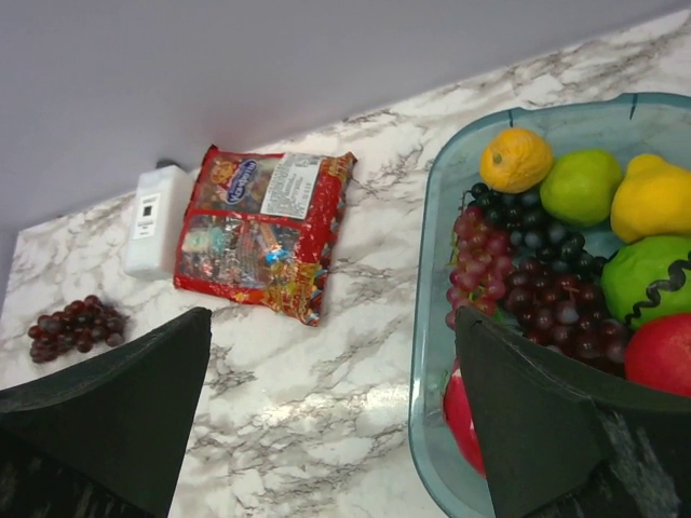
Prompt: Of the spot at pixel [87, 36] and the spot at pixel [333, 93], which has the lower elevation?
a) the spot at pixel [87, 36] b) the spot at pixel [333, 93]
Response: b)

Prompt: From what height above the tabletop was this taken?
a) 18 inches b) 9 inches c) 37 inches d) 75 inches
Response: a)

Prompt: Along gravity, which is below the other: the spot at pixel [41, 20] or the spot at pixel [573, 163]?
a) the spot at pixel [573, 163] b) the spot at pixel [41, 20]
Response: a)

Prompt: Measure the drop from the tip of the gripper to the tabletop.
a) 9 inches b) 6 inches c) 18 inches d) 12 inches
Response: d)

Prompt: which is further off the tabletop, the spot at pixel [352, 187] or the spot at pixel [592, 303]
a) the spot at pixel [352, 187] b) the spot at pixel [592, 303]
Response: b)

